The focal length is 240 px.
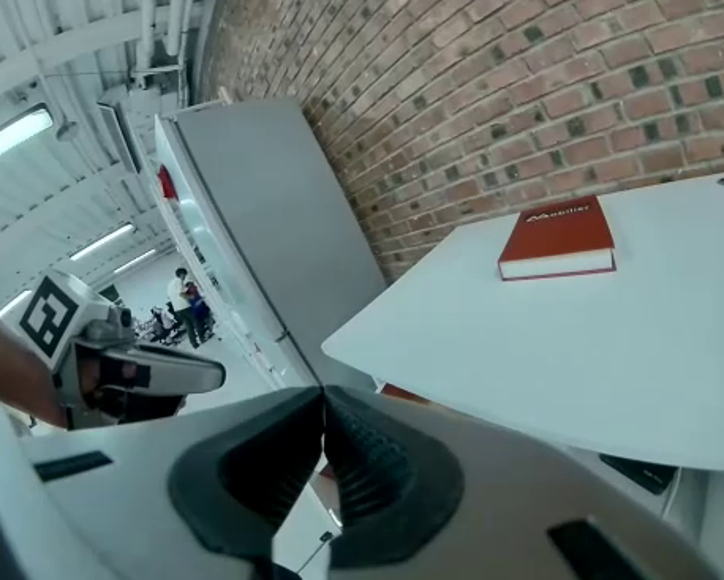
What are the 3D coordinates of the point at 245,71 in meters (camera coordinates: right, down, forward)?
(-0.624, -1.246, 0.948)

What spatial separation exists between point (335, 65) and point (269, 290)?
2.825 feet

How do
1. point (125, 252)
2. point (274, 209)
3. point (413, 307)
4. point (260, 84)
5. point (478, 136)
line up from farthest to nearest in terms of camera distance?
point (125, 252)
point (260, 84)
point (274, 209)
point (478, 136)
point (413, 307)

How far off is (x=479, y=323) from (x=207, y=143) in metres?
0.886

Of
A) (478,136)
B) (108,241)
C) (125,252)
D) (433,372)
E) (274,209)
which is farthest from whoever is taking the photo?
(125,252)

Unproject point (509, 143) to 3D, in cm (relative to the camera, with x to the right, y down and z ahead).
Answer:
(40.0, -37.6, 52.5)

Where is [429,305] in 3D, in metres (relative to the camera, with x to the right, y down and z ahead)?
(0.118, 0.028, 0.420)

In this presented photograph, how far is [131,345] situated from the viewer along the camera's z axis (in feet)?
0.549

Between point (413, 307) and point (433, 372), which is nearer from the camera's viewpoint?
point (433, 372)

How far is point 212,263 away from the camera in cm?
85.7

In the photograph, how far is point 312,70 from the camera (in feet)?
2.413

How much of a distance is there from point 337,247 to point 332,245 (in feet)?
0.075

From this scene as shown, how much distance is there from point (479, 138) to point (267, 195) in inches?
26.87

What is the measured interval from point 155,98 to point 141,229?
140.59 inches

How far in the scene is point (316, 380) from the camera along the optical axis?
84.3 centimetres

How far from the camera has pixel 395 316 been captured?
438mm

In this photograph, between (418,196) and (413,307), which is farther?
(418,196)

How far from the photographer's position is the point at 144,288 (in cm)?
411.6

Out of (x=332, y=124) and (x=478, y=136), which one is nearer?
(x=478, y=136)

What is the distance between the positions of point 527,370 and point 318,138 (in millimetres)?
1109

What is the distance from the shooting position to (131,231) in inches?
119.58

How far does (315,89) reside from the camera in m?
0.787

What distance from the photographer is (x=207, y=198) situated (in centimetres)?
61.0
